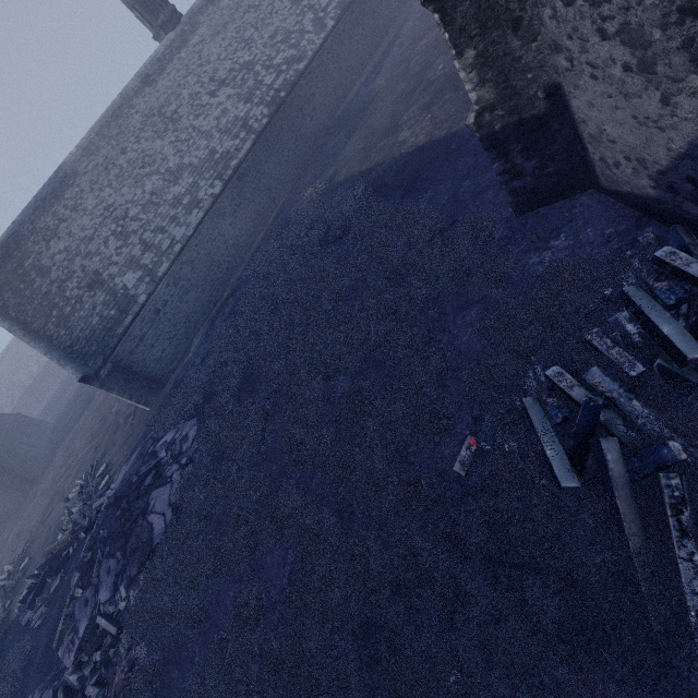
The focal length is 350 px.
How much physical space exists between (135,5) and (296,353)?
25266 mm

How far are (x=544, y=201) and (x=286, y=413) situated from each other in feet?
23.3

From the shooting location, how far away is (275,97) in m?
19.4

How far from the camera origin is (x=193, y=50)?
21.0 m

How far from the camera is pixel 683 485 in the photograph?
3287 mm

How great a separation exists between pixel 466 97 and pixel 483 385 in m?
10.5

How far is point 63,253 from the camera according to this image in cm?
1762

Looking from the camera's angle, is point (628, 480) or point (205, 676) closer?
point (628, 480)

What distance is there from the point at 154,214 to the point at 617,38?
19.5 m

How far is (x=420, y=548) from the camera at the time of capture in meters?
4.79

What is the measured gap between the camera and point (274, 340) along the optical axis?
11.0 metres

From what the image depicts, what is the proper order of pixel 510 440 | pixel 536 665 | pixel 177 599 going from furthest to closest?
pixel 177 599 → pixel 510 440 → pixel 536 665

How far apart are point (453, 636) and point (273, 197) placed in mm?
20638

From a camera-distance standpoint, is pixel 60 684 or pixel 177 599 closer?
pixel 177 599

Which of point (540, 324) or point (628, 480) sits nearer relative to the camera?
point (628, 480)

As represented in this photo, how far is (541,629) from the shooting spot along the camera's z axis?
3576 millimetres

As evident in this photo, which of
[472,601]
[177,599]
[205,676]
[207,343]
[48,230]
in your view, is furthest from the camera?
[48,230]

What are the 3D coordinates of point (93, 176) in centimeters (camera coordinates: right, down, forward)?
(-1382, -934, 1886)

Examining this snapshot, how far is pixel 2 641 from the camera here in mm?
14680

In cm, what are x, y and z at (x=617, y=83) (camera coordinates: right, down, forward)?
(311, -307, 404)

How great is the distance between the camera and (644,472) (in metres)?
3.59

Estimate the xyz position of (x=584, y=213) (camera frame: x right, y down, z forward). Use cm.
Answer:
(411, -237, 610)

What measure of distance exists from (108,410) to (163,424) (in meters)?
12.3
